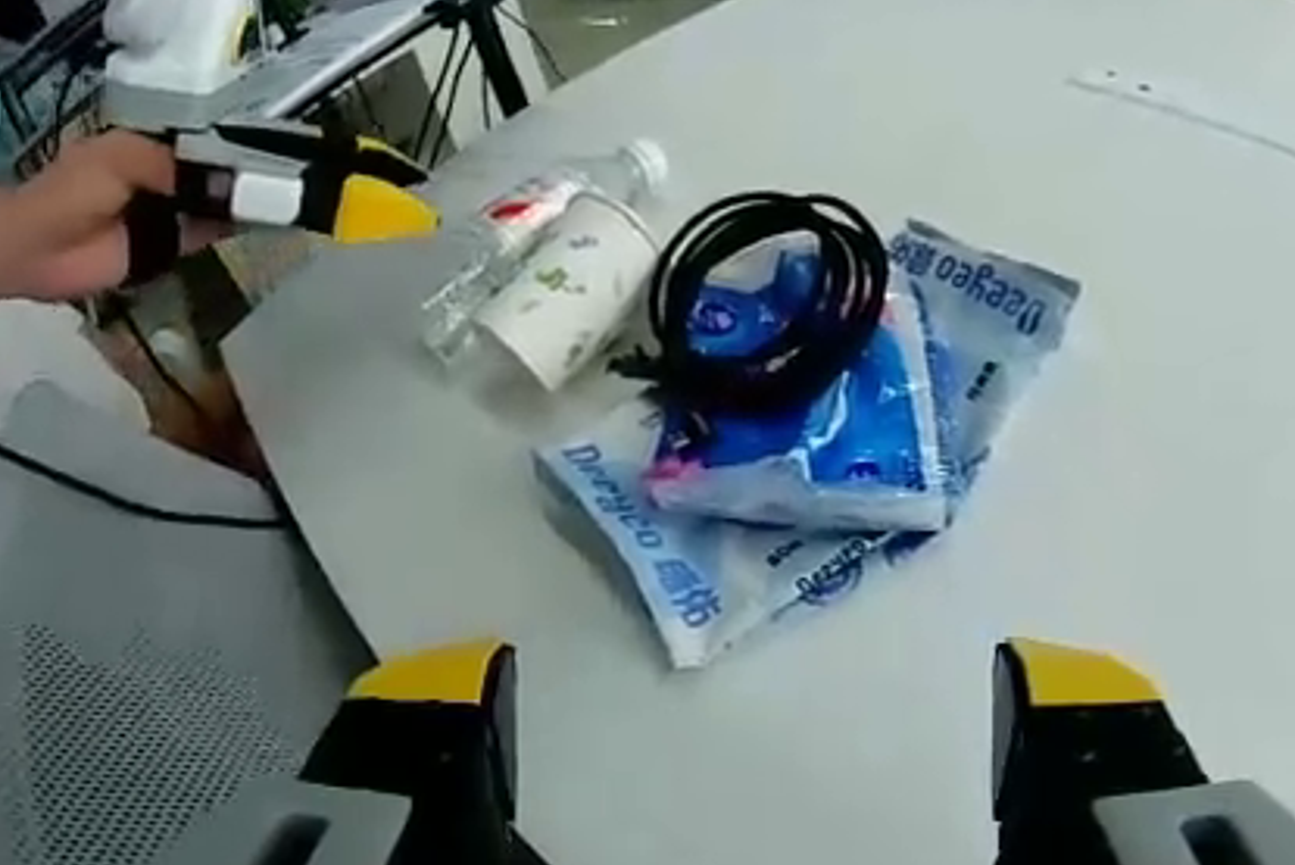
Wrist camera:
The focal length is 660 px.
(1) Which is nearer to bumping into the top border of the picture: the blue packet @ (709,579) or the bottle @ (507,226)?
Solution: The bottle
(2) If the camera focused exactly on the bottle @ (507,226), would the blue packet @ (709,579) be blurred because it lies in front of the focus or behind the focus?
Solution: In front of the focus
(3) After rotating the image 180 degrees, does the bottle @ (507,226) appear to the left of the blue packet @ (709,579)?
Solution: No
(4) Is pulling the blue packet @ (709,579) to the right in the photo a way to move it away from the bottle @ (507,226)?
Solution: Yes
